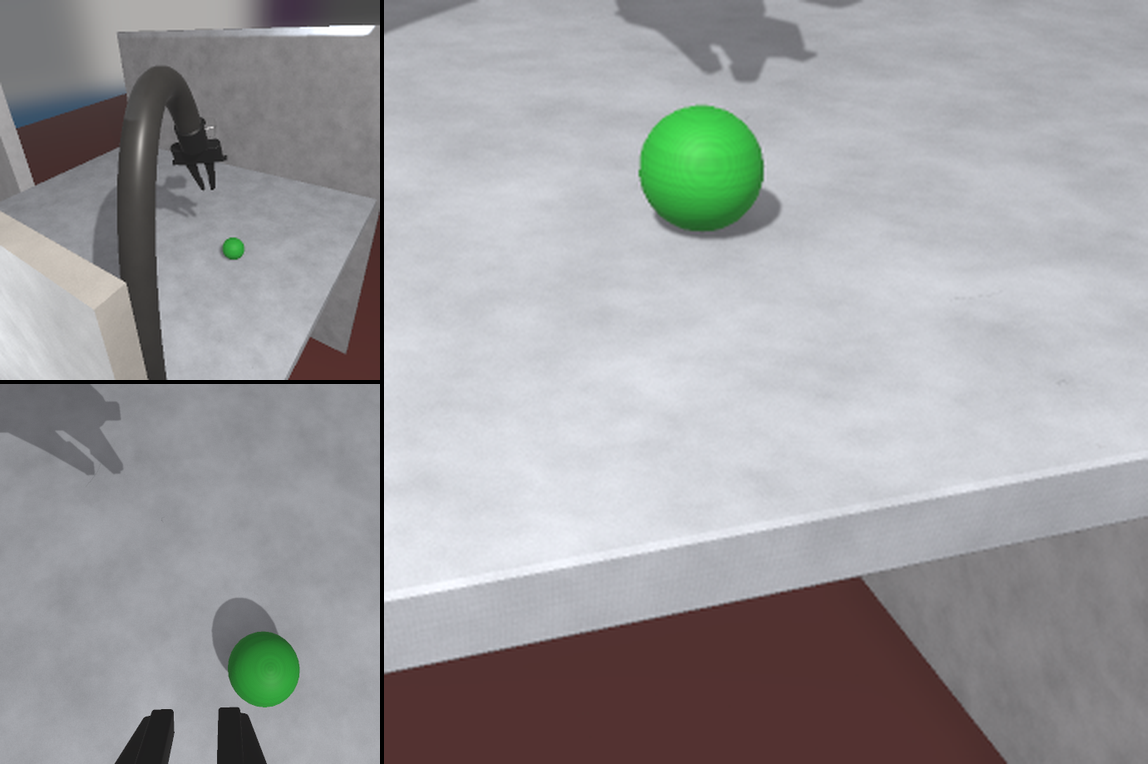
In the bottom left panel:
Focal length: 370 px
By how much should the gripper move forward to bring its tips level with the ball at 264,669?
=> around 0.144 metres
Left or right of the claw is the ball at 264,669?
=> right
